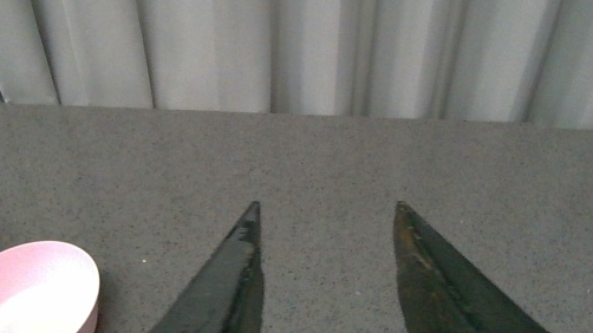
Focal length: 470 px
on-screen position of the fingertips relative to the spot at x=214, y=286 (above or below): above
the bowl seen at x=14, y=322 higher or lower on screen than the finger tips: lower
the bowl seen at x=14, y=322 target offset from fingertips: 0.23 m left, 0.28 m down, 0.17 m forward
